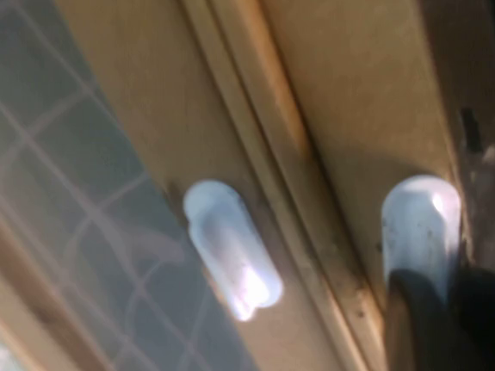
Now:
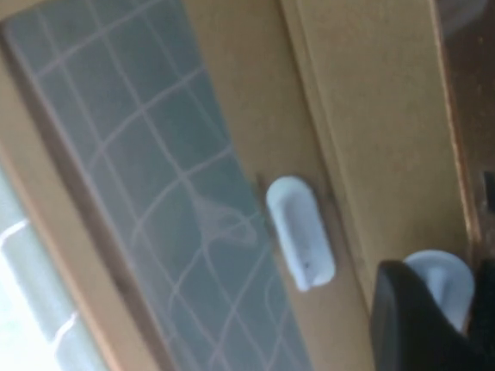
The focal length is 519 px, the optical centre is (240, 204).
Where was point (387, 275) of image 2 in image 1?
on the gripper
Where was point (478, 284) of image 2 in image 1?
on the gripper
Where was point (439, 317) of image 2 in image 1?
on the gripper
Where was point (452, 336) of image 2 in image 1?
on the gripper
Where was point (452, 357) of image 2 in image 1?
on the gripper
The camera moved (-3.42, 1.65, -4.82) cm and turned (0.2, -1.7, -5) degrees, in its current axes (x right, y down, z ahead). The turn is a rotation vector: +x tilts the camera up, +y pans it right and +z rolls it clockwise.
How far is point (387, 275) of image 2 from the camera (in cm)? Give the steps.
In image 1: it moves with the camera, so can't triangulate
Estimated depth ≈ 11.2 cm
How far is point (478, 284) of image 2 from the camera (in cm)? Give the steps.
In image 1: it moves with the camera, so can't triangulate
Estimated depth ≈ 10.9 cm
